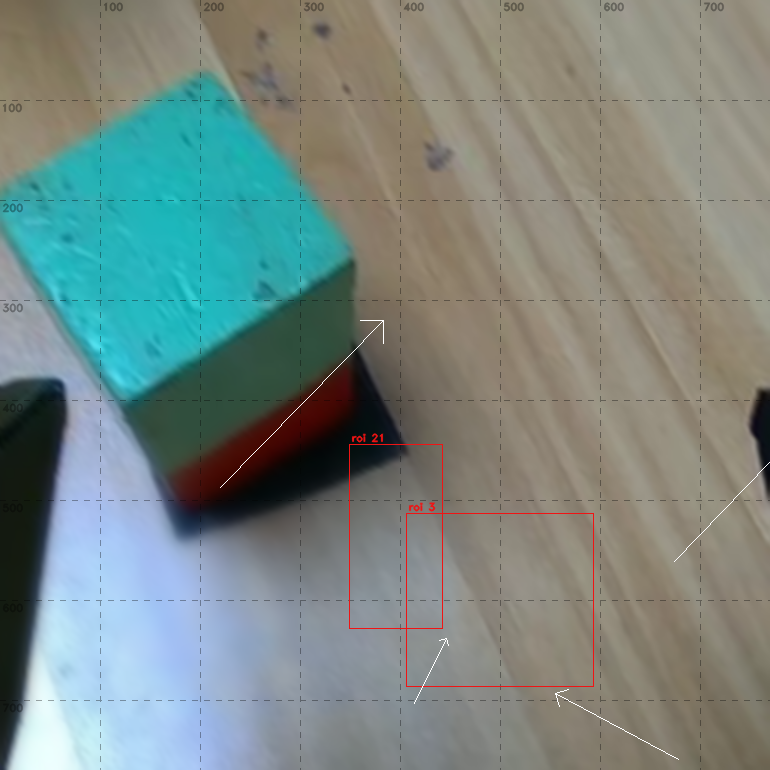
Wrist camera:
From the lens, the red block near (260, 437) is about 0.230 meters away.
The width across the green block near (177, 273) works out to 0.042 meters.
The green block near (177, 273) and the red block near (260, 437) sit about 0.057 meters from each other.
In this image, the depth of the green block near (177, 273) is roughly 0.182 meters.
